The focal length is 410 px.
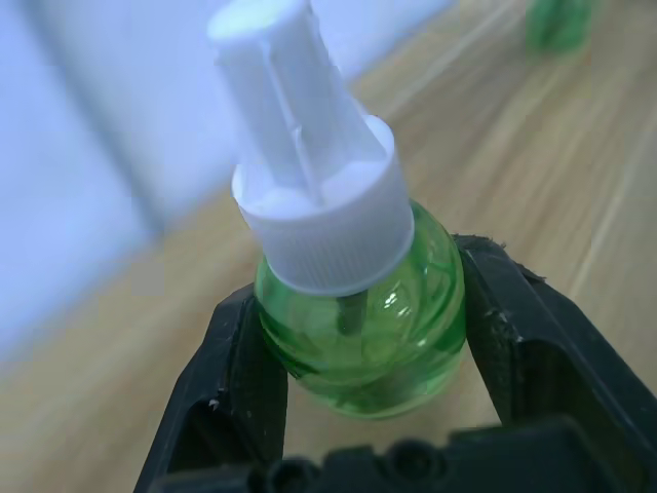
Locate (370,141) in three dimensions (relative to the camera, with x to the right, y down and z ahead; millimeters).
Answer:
(6, -16, 62)

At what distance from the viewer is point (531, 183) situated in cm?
23.6

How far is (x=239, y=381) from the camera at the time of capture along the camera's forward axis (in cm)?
6.6

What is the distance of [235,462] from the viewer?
67 mm

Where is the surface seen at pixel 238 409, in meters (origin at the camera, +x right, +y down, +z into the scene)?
(-0.014, 0.026, 0.064)

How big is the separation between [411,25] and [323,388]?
0.34 meters

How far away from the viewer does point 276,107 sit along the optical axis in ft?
0.19

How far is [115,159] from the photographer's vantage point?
0.678 ft

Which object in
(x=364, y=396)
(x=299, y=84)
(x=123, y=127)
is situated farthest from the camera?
(x=123, y=127)

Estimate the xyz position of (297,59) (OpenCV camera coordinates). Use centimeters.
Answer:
(-0.4, -2.6, 5.6)

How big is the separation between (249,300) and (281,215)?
1.04 inches

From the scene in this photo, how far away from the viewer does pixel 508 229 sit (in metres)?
0.21

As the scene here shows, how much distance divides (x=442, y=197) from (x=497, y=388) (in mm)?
167

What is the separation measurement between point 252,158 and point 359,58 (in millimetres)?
283

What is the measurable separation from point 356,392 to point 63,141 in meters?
0.18

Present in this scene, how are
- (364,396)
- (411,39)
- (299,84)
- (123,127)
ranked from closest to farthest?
(299,84), (364,396), (123,127), (411,39)

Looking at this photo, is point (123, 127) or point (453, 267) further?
point (123, 127)

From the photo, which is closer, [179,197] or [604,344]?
[604,344]

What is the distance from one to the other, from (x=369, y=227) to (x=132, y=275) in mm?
174

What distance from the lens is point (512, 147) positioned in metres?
0.26

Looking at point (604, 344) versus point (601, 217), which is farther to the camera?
point (601, 217)

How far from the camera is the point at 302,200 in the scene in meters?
0.06

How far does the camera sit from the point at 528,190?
23.1cm
